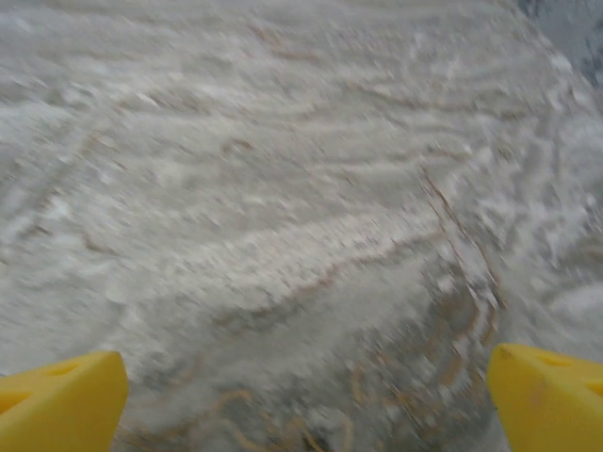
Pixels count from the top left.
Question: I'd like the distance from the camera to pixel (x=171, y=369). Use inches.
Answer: 5 in or so.

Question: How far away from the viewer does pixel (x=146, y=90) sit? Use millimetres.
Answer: About 214 mm.

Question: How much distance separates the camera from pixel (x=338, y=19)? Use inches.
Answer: Maybe 11 in.

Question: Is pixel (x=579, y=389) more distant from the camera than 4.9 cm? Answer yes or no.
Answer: yes

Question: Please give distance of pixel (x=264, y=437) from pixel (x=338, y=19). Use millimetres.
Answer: About 273 mm, straight-line.

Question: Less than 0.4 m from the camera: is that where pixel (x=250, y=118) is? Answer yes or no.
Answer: yes

